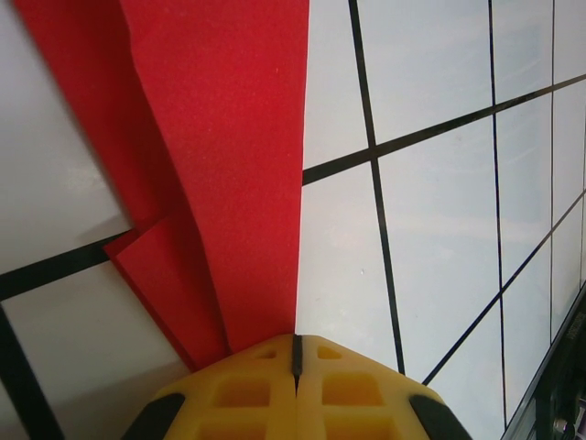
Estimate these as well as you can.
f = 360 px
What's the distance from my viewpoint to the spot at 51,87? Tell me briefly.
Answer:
It's about 0.057m away.
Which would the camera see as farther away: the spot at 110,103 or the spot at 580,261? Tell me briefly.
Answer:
I think the spot at 580,261.
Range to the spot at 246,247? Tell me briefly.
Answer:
That's 0.079m.
